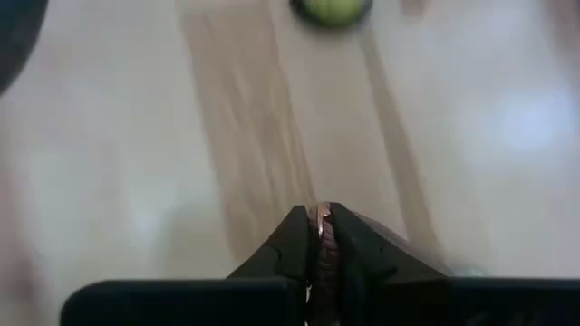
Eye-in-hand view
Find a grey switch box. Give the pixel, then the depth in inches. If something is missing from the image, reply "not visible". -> not visible
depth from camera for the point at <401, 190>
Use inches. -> 6.1 inches
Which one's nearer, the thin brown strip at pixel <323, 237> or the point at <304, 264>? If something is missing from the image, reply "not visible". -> The point at <304, 264>
